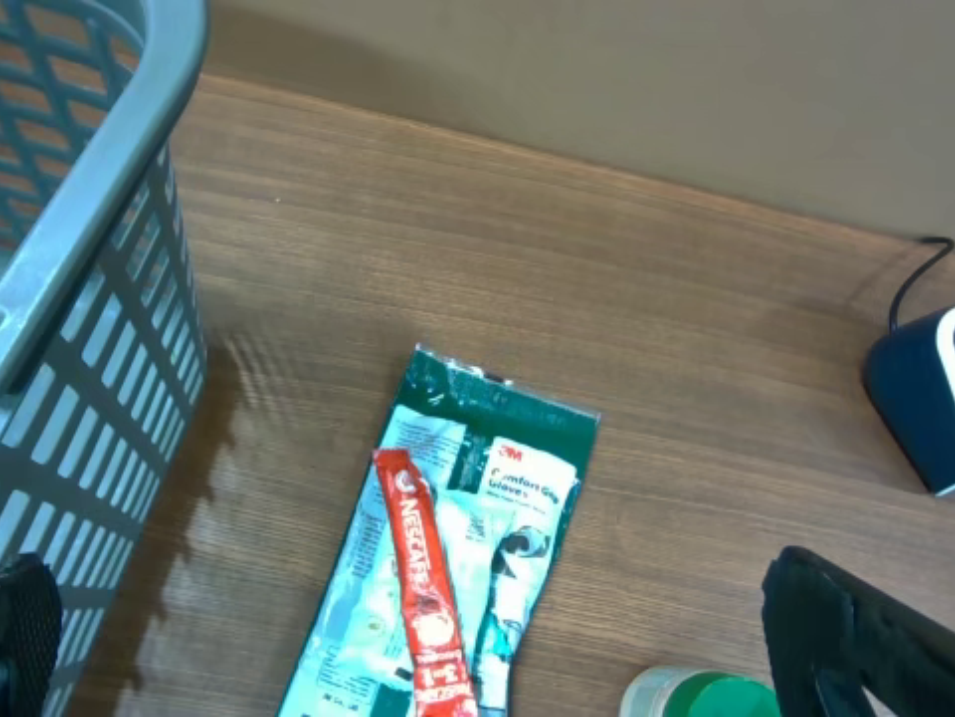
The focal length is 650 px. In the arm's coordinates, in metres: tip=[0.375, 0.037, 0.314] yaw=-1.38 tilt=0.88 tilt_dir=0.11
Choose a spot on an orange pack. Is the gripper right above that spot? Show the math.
Orange pack: pixel (440, 676)
Spot straight below the gripper: (373, 630)
Gap right in the image ≈ 0.037 m
Gap up in the image ≈ -0.023 m
Image right, in the arm's axes = (cos(yaw), sin(yaw)) = (cos(-1.38), sin(-1.38)) = (0.190, -0.982)
Image up, in the arm's axes = (-sin(yaw), cos(yaw)) = (0.982, 0.190)
Move = gap right × image right + gap up × image up = 0.037 × (0.190, -0.982) + (-0.023) × (0.982, 0.190) = (-0.016, -0.041) m
New position = tip + move = (0.375, 0.037) + (-0.016, -0.041) = (0.359, -0.004) m
Length of the move = √((-0.016)² + (-0.041)²) = 0.044 m
Lined up (within 0.02 m)? 0.044 ≥ 0.02, so no
